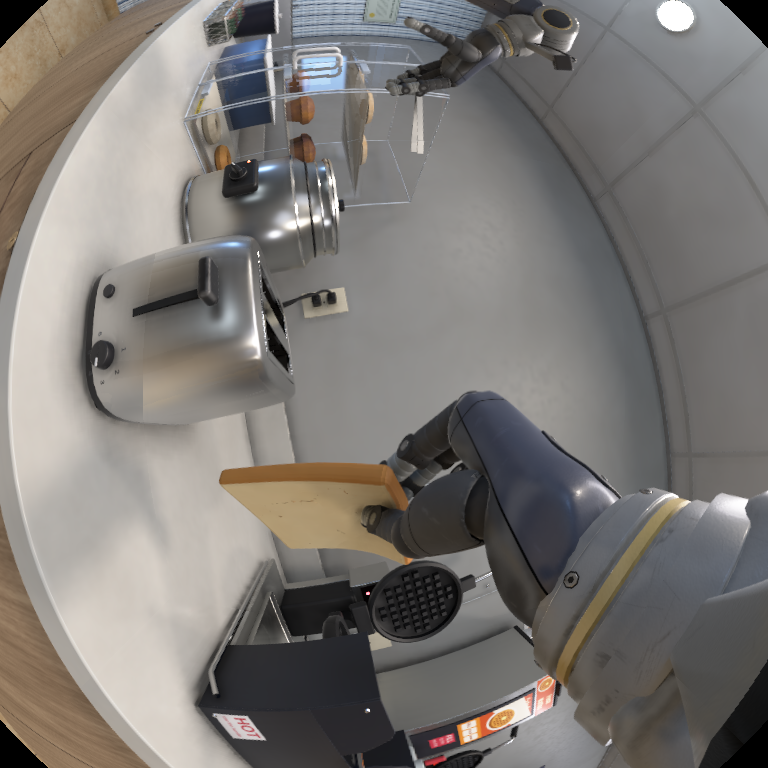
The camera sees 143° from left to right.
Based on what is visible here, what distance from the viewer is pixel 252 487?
6.12 inches

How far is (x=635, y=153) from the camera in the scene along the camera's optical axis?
0.71 meters

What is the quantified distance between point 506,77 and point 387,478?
237.4 centimetres

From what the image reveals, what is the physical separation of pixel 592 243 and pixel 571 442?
0.85 m

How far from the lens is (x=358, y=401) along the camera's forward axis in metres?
0.77

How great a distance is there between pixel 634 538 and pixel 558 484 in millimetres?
27

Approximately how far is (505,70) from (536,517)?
2.41 metres

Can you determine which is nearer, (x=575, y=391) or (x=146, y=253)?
(x=146, y=253)

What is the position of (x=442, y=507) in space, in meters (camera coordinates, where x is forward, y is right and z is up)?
(0.095, 0.019, -0.041)

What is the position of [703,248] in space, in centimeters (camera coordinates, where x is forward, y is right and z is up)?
(59.7, 116.1, 49.3)

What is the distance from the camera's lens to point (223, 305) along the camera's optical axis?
20.7 centimetres

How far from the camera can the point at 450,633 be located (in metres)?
0.70

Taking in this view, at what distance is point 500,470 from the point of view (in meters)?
0.09

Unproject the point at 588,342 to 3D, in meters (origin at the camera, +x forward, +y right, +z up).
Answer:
(0.913, 0.722, 0.147)

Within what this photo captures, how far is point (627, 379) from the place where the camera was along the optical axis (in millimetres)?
928

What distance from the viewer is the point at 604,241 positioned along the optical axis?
102.6 centimetres

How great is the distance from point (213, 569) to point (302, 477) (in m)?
0.34

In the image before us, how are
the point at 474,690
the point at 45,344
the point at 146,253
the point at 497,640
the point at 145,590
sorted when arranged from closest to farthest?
the point at 45,344, the point at 145,590, the point at 146,253, the point at 474,690, the point at 497,640

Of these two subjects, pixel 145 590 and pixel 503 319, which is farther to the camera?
pixel 503 319

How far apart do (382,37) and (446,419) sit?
258.0cm

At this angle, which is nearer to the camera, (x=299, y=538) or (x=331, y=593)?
(x=299, y=538)

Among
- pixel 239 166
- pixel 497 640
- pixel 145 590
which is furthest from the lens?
pixel 497 640

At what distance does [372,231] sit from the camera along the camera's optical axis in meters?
0.84
